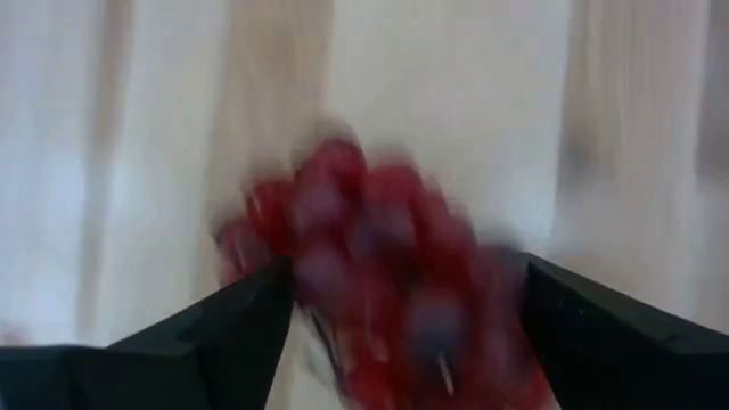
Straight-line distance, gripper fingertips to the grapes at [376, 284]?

12 millimeters

